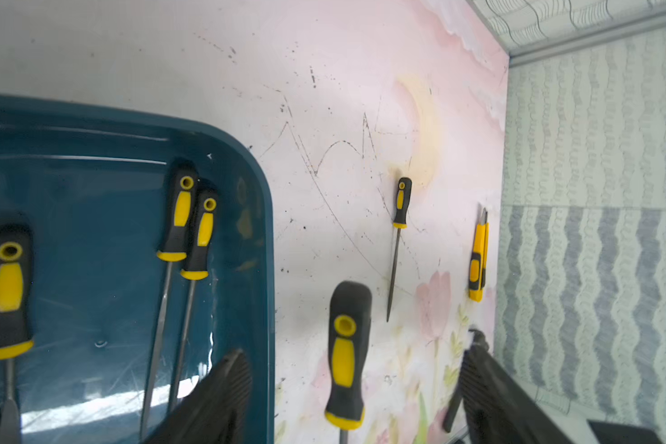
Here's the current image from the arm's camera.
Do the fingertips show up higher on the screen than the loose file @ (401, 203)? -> No
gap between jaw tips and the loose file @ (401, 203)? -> Approximately 0.302 m
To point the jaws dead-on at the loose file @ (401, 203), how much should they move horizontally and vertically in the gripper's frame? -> Right 0.059 m, down 0.099 m
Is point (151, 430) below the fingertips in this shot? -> Yes
